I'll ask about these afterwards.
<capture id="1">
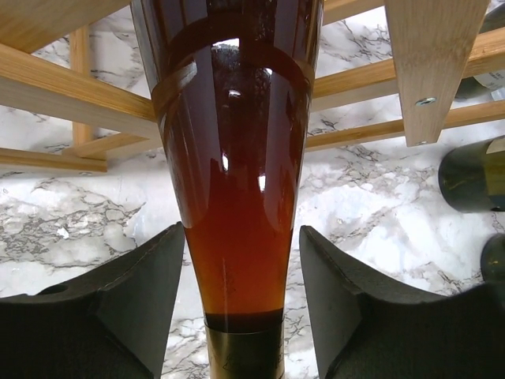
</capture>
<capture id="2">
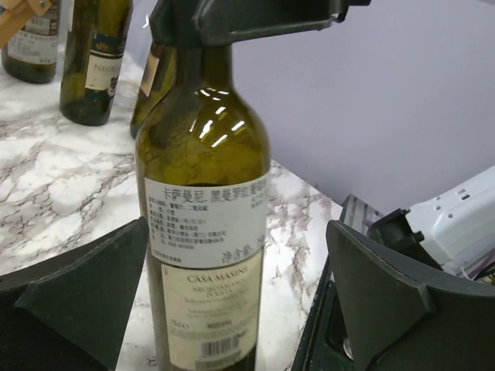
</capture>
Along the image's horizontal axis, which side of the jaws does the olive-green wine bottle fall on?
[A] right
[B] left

[B] left

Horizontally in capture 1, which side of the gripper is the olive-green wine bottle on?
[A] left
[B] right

[B] right

